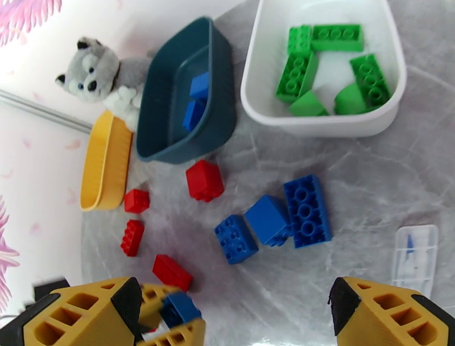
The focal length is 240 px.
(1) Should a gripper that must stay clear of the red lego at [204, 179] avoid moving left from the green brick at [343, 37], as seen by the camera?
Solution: yes
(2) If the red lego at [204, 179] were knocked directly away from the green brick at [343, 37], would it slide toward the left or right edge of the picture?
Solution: left
